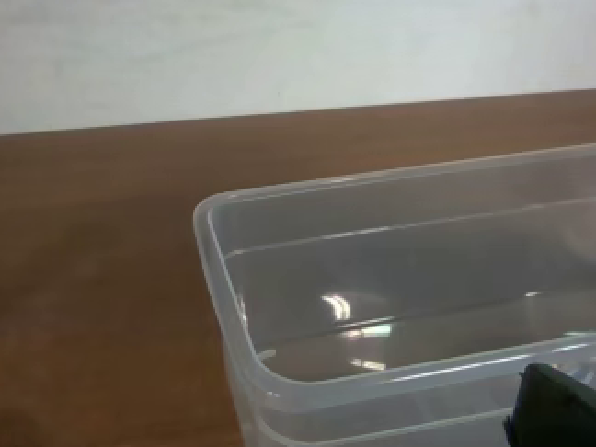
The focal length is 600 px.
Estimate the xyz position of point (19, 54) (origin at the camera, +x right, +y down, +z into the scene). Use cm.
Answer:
(-27.3, -16.6, 55.0)

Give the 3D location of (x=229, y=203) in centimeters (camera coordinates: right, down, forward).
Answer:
(-3.4, -1.0, 28.8)

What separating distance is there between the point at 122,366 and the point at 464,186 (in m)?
0.213

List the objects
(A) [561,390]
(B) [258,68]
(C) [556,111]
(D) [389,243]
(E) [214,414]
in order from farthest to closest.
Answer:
(C) [556,111] → (B) [258,68] → (D) [389,243] → (E) [214,414] → (A) [561,390]

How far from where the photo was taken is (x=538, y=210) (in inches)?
14.02

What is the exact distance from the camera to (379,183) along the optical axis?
31.5 centimetres

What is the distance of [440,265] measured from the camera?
0.358 meters

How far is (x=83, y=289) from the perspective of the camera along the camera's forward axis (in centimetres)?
38.4

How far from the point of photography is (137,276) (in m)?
0.398

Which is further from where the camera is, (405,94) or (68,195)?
(405,94)

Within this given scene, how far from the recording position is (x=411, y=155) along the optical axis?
0.561 meters

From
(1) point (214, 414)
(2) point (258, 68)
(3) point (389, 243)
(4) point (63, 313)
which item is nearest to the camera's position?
(1) point (214, 414)

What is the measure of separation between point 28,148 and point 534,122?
511mm

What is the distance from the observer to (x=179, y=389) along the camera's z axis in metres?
0.320

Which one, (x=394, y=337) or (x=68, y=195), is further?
(x=68, y=195)

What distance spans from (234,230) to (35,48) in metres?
0.381

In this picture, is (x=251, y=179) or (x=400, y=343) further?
(x=251, y=179)

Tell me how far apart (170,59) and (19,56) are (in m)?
0.148

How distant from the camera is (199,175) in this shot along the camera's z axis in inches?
20.53

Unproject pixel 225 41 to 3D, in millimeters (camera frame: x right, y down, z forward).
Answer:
(-74, -184, 591)

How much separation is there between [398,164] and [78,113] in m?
0.326

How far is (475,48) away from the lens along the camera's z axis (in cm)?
65.9

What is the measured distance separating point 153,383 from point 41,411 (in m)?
0.059
